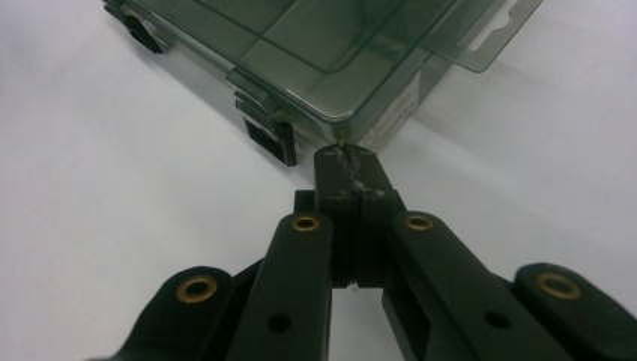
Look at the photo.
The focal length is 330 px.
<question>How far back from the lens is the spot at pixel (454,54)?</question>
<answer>104 millimeters.</answer>
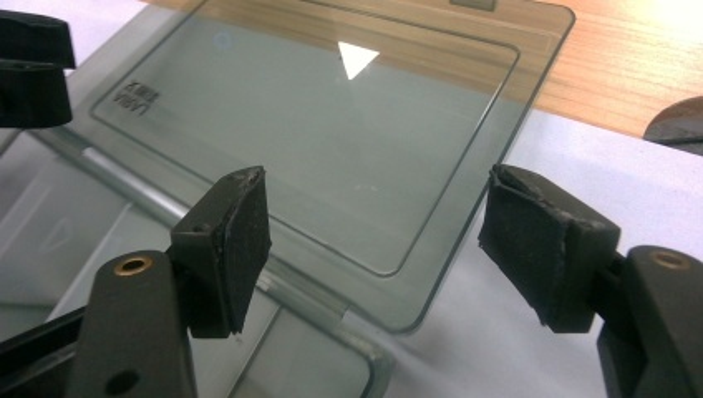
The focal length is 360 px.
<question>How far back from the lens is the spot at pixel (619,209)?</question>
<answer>119 millimeters.</answer>
